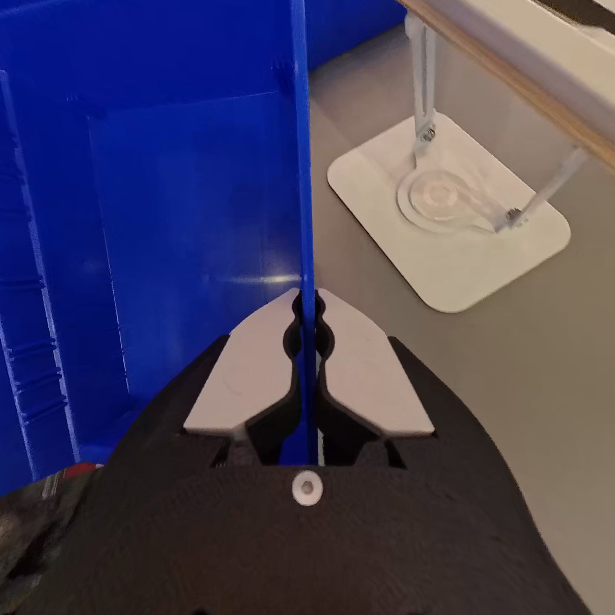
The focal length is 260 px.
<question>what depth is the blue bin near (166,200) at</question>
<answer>20.6 centimeters</answer>
